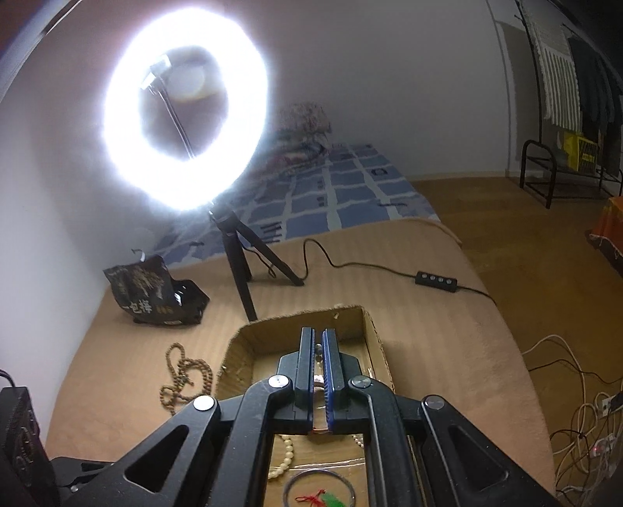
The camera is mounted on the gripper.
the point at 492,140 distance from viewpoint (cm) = 117
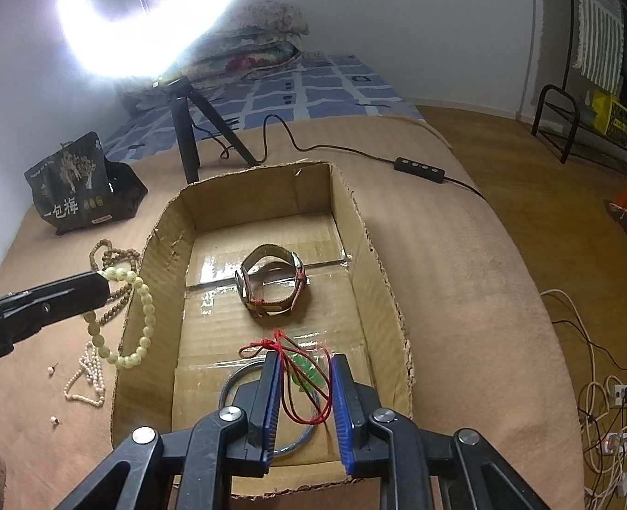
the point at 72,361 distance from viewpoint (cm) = 21
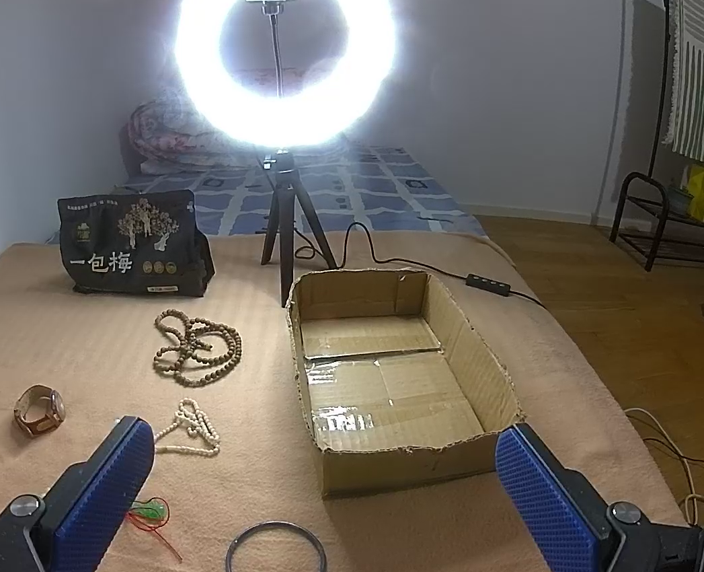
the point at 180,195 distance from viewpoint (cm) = 49
